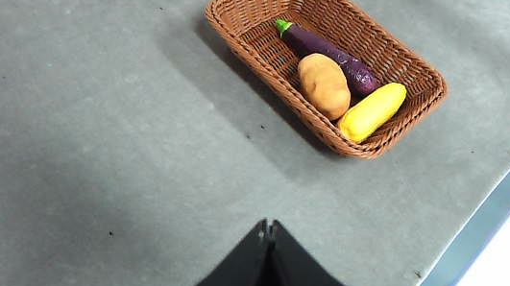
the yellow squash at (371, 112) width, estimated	39 millimetres
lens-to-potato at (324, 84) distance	530 millimetres
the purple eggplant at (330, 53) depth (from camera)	587 millimetres
